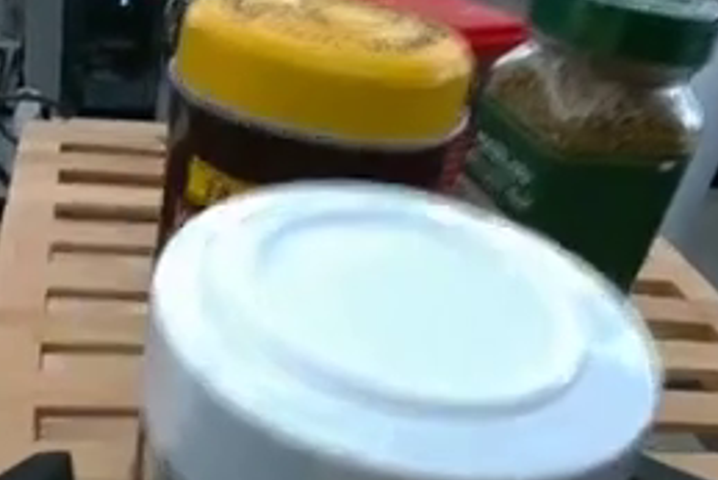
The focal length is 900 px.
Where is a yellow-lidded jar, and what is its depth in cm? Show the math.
Location: (320, 81)
Opposite edges: (172, 106), (457, 127)
Size in pixels = sqrt((457 - 172)^2 + (127 - 106)^2) = 286 px
True size ≈ 4.5 cm
Distance from the camera = focal length * true size / size in pixels = 900 * 4.5 / 286 = 14.2 cm
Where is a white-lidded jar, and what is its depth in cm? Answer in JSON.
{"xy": [406, 375], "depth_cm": 6.7}
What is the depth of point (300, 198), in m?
0.086
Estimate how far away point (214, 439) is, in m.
0.069
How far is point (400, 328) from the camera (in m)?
0.071
